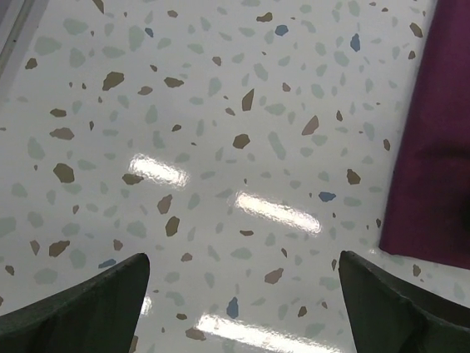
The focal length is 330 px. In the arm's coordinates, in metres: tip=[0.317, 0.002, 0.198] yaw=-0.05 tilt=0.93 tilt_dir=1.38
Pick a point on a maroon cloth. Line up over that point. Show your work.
Maroon cloth: at (465, 120)
Going straight down, the gripper lands at: (219, 240)
Error right in the image ≈ 0.274 m
Error up in the image ≈ 0.134 m
Image right, in the arm's axes = (cos(yaw), sin(yaw)) = (cos(-0.05), sin(-0.05)) = (0.999, -0.050)
Image up, in the arm's axes = (-sin(yaw), cos(yaw)) = (0.050, 0.999)
Move = error right × image right + error up × image up = 0.274 × (0.999, -0.050) + 0.134 × (0.050, 0.999) = (0.280, 0.120) m
Goal = tip + move = (0.317, 0.002) + (0.280, 0.120) = (0.597, 0.122) m
Distance to move = √(0.280² + 0.120²) = 0.305 m
Lined up before the move (within 0.02 m)? 0.305 ≥ 0.02, so no
